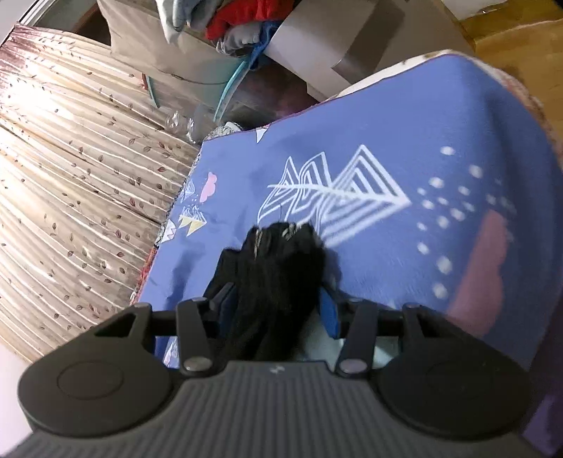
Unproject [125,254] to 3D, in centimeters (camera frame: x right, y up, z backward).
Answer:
(-83.9, -15.9, -133.5)

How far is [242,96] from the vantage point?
0.516 meters

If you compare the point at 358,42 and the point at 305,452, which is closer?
the point at 305,452

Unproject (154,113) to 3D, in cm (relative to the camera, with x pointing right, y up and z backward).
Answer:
(-64.8, 61.6, -125.0)

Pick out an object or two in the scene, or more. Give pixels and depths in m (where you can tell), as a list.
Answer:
- blue sheet (387, 123)
- cardboard box (316, 42): 0.321 m
- teal tub (226, 88): 0.521 m
- black pants (281, 254)
- pleated leaf-print curtain (70, 177): 1.154 m

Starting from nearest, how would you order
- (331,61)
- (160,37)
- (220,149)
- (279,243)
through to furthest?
(279,243) → (331,61) → (160,37) → (220,149)

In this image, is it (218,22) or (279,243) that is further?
(218,22)

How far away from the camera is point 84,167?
117.6cm

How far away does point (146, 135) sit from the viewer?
1266 millimetres

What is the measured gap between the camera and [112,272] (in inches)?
51.68

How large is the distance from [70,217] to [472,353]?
1672mm

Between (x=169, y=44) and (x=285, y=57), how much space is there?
252 millimetres

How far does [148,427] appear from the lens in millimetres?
35

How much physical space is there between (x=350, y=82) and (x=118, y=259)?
145.8 centimetres

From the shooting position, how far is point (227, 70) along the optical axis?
0.470 metres

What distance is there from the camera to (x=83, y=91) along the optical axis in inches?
43.31

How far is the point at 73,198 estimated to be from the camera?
1.181 metres

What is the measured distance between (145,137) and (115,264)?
2.427ft
